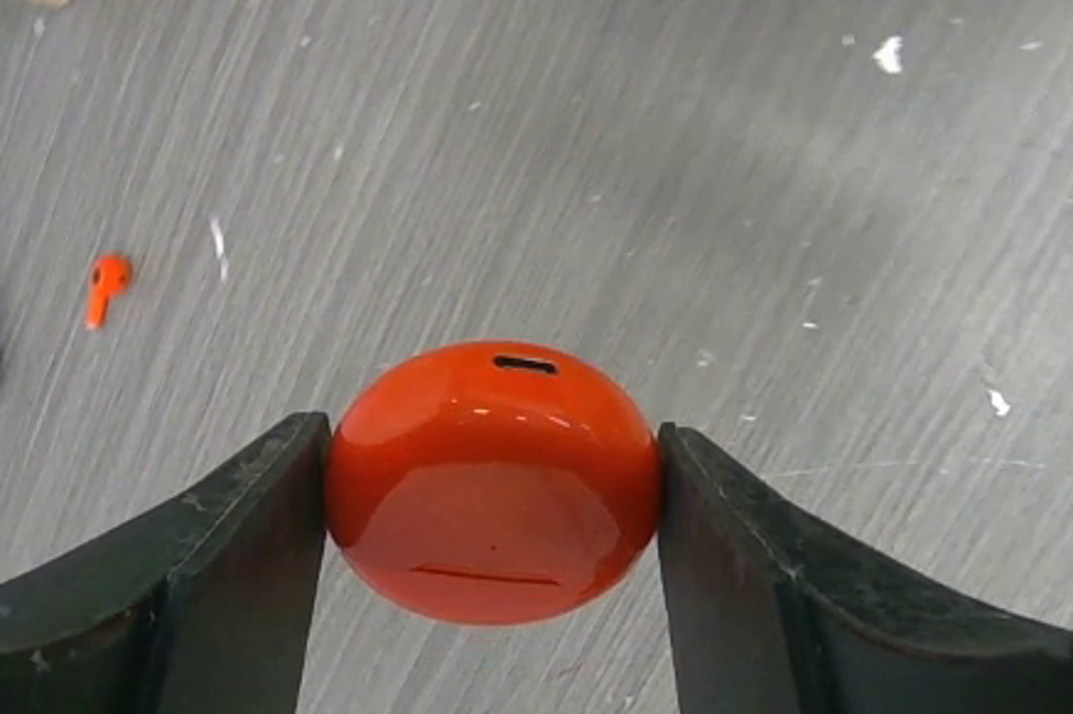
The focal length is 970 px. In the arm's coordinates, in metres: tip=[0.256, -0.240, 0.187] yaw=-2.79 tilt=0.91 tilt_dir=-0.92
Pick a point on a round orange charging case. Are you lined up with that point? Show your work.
Round orange charging case: at (492, 469)
Spot straight below the gripper: (486, 437)
Error right in the image ≈ 0.008 m
Error up in the image ≈ -0.001 m
Image right, in the arm's axes = (cos(yaw), sin(yaw)) = (cos(-2.79), sin(-2.79)) = (-0.939, -0.344)
Image up, in the arm's axes = (-sin(yaw), cos(yaw)) = (0.344, -0.939)
Move = error right × image right + error up × image up = 0.008 × (-0.939, -0.344) + (-0.001) × (0.344, -0.939) = (-0.008, -0.002) m
Goal = tip + move = (0.256, -0.240) + (-0.008, -0.002) = (0.248, -0.242) m
Distance to move = √((-0.008)² + (-0.002)²) = 0.008 m
Lined up (within 0.02 m)? 0.008 < 0.02, so yes
